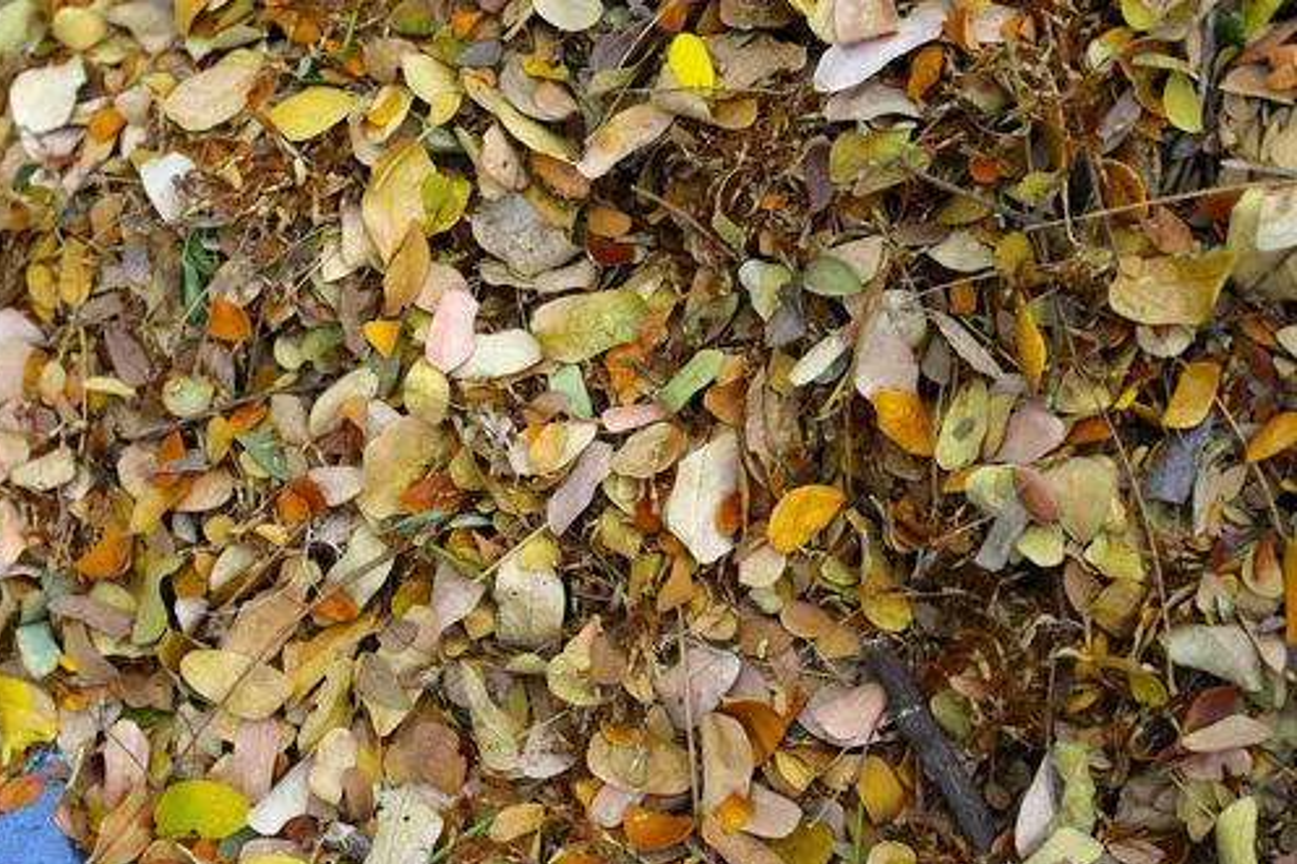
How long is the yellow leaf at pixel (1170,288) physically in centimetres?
4.1 centimeters

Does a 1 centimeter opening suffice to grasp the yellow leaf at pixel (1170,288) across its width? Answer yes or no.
no

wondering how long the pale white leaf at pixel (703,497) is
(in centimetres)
4.3 centimeters

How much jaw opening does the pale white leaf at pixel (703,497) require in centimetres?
2.1 centimeters

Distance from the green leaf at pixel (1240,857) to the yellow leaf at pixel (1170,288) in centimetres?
19.5 centimeters

